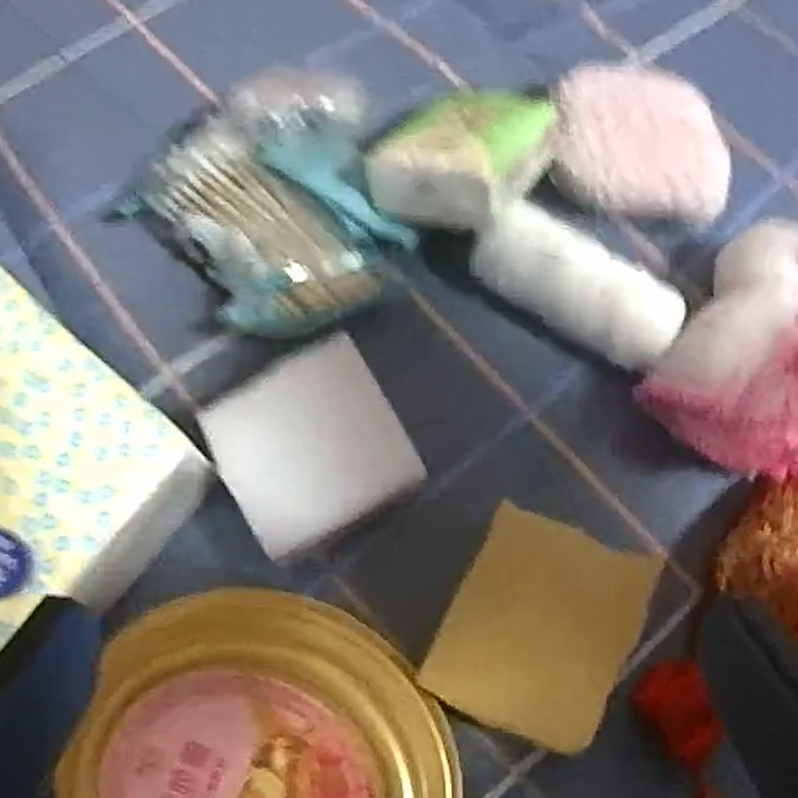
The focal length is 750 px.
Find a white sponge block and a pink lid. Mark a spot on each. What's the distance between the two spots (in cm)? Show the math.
White sponge block: at (307, 447), depth ≈ 23.4 cm
Pink lid: at (239, 790), depth ≈ 17.7 cm
Offset in the image plane ≈ 9.0 cm
Depth offset = 23.4 - 17.7 = 5.7 cm
Straight-line distance = √(offset in the image plane² + depth offset²) = √(9.0² + 5.7²) = 10.7 cm
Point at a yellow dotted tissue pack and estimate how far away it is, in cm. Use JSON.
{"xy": [15, 470], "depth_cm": 20.1}
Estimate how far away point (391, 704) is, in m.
0.192
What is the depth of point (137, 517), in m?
0.207
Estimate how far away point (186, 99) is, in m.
0.318
